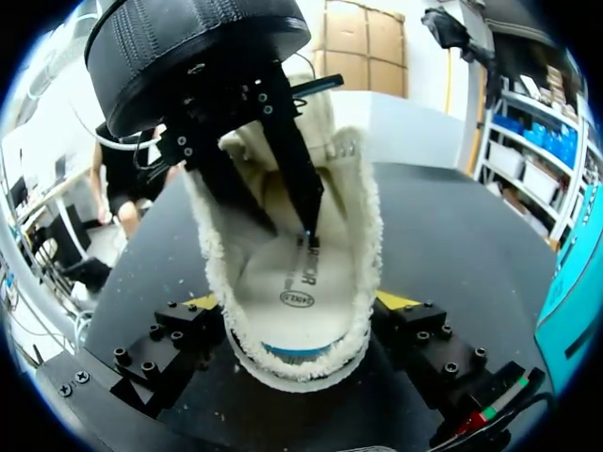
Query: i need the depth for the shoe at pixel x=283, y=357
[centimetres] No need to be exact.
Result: 7 cm
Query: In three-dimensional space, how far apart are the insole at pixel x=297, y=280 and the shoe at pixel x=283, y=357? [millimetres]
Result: 46 mm
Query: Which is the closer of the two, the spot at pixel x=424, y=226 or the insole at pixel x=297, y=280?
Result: The insole at pixel x=297, y=280
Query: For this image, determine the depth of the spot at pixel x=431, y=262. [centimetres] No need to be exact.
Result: 15 cm
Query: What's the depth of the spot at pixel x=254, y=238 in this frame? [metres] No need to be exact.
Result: 0.13 m
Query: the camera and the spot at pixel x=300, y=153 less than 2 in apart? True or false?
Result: False
